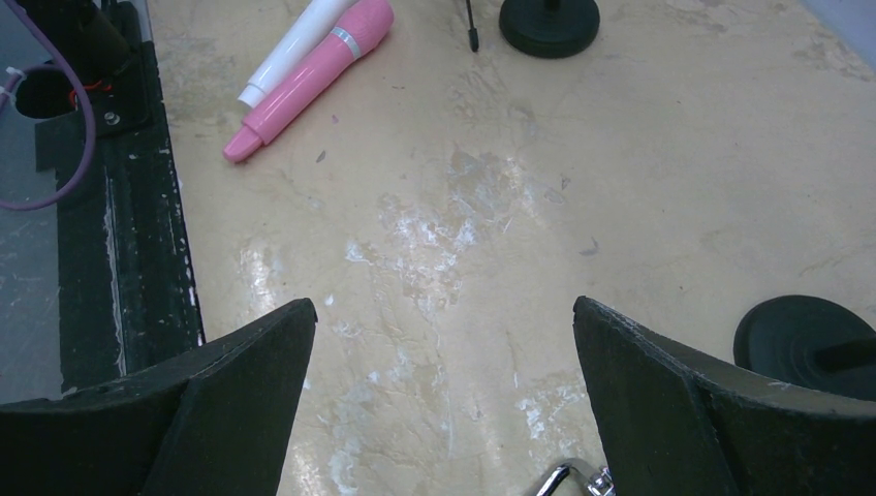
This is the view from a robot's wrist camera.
> Give me the side offset to the pink microphone, measured from the fingertips. [mm] Tell me briefly.
Close to 92 millimeters left.
